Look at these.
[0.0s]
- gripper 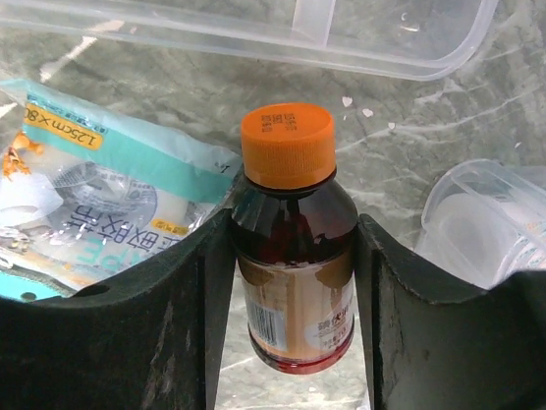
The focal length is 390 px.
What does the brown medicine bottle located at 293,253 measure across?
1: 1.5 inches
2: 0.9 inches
1
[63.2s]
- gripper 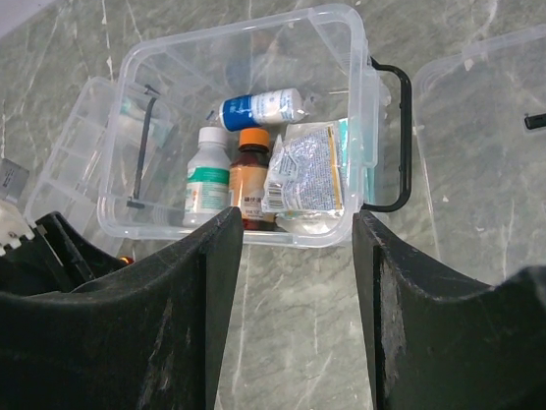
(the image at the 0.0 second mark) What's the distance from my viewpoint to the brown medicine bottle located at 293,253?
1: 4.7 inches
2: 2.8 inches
1
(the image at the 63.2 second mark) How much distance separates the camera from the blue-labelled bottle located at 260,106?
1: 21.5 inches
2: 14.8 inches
2
